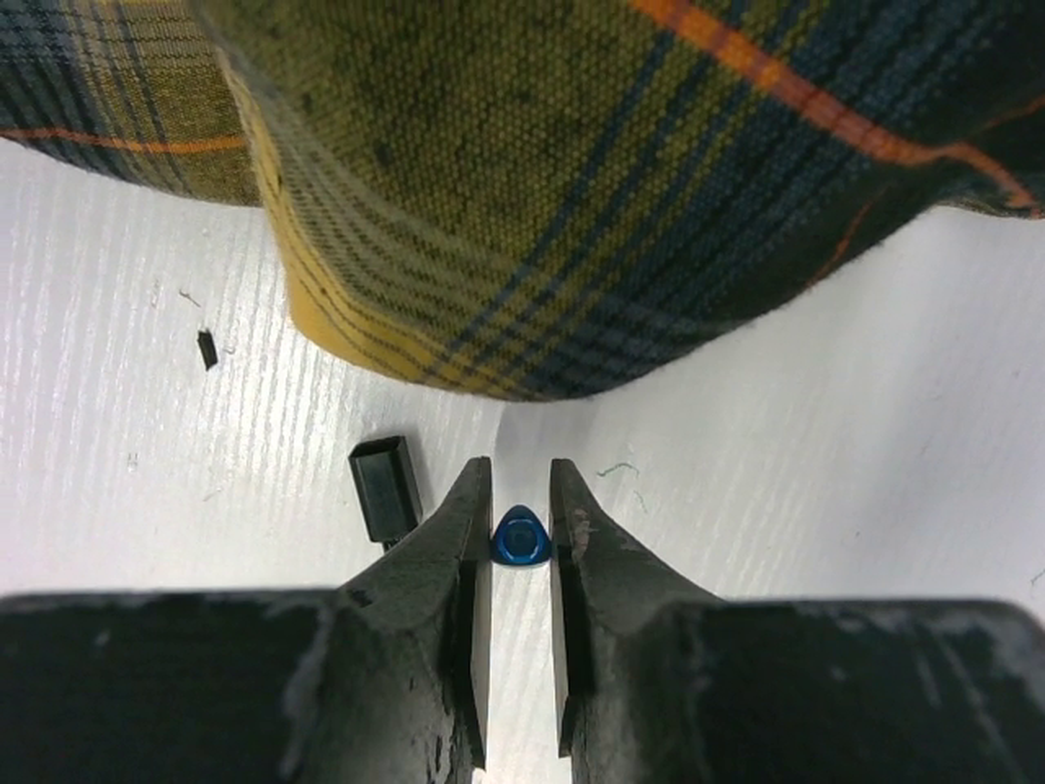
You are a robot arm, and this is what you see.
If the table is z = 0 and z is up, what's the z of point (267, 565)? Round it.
approximately 0 inches
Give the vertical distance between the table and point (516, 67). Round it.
approximately 4 inches
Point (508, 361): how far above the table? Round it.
approximately 4 inches
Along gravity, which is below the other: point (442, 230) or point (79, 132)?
point (79, 132)
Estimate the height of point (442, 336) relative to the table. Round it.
approximately 4 inches
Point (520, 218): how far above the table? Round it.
approximately 4 inches
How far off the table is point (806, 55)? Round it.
approximately 5 inches
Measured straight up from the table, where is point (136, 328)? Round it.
approximately 0 inches
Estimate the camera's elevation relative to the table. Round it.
approximately 6 inches
